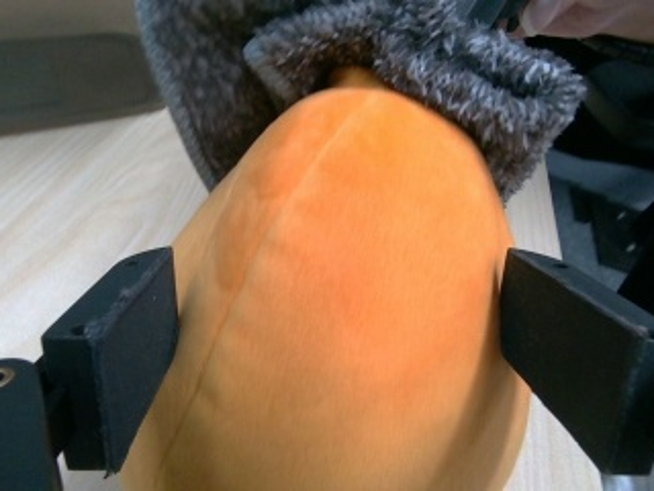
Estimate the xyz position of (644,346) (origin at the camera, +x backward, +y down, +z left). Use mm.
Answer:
(-67, 15, -46)

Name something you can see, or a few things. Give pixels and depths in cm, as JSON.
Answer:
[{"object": "orange ball", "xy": [346, 297], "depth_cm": 8.3}, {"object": "grey cloth", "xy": [377, 50], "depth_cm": 11.9}]

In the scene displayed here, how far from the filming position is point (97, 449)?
0.06m

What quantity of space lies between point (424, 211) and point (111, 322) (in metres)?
0.06

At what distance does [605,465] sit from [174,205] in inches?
8.56

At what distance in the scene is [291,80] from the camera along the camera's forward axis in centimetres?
12.5

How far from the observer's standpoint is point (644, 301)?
44.7 cm

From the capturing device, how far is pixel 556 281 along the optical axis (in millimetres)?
84

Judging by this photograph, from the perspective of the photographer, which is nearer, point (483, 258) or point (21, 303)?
point (483, 258)

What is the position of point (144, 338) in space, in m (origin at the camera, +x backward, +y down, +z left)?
(-0.076, 0.016, 0.032)

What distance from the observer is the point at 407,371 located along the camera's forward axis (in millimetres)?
83

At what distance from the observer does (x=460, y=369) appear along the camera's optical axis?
0.293 feet

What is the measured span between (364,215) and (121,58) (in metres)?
0.32

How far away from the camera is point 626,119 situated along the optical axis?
0.972ft

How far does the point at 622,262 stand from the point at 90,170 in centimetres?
133.5

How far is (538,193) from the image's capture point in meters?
0.30

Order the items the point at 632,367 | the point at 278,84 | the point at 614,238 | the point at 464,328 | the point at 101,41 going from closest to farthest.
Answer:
the point at 632,367 < the point at 464,328 < the point at 278,84 < the point at 101,41 < the point at 614,238

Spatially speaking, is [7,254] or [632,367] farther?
[7,254]
